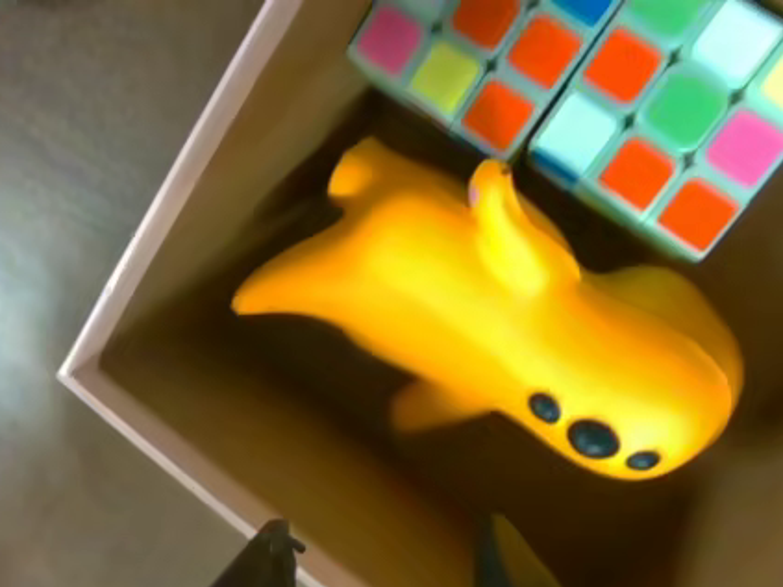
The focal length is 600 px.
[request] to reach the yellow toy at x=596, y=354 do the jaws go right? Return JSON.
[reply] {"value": true}
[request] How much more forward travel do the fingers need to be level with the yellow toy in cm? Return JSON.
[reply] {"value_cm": 7.6}
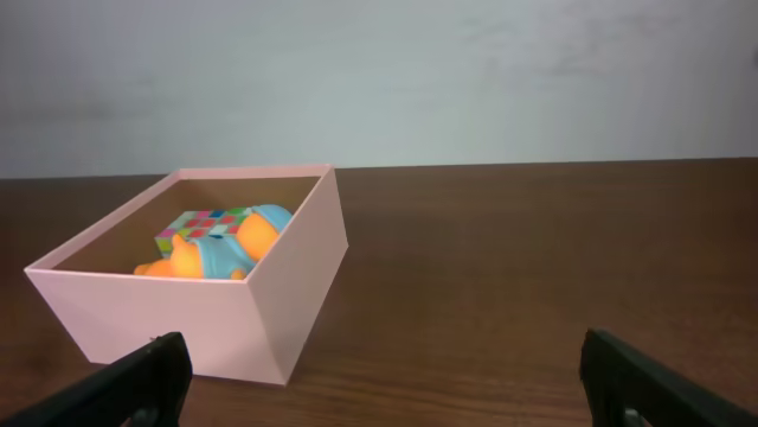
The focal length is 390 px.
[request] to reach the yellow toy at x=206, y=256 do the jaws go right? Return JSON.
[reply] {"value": false}
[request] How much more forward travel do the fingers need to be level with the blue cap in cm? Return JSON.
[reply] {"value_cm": 21.6}
